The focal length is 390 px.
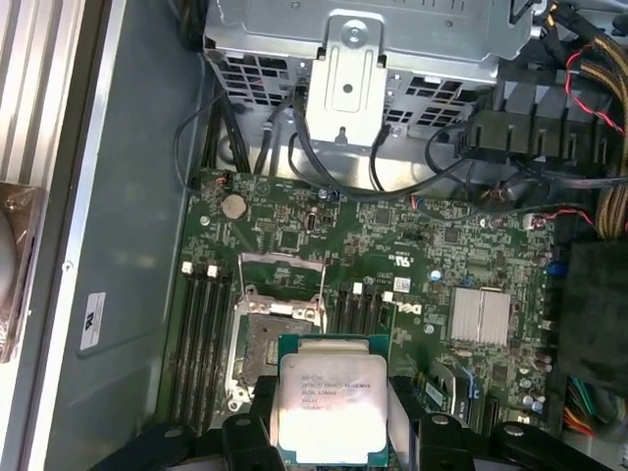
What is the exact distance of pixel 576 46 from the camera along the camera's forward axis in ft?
0.779

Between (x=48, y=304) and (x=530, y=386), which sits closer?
(x=48, y=304)

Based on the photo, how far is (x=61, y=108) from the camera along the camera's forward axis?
0.358 metres

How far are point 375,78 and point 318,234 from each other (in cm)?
12.8

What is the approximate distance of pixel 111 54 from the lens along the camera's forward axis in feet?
0.590

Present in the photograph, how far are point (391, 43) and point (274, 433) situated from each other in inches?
9.21

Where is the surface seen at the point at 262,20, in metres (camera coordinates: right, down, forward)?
(-0.032, -0.143, 0.251)

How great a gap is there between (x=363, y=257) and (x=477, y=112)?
0.447 feet

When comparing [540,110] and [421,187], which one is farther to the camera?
[421,187]

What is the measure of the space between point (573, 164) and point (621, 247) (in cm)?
6.1

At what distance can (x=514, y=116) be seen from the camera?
0.819 ft

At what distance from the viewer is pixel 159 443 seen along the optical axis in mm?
99

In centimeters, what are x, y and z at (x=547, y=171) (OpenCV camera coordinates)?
(15.5, -4.5, 25.4)

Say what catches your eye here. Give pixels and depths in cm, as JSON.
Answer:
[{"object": "cpu cover", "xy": [284, 258], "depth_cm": 32.1}, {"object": "silver heatsink", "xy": [480, 317], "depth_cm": 30.7}]

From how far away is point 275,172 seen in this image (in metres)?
0.341

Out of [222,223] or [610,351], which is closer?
[610,351]

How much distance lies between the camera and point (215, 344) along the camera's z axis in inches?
12.32

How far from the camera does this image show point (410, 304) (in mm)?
317
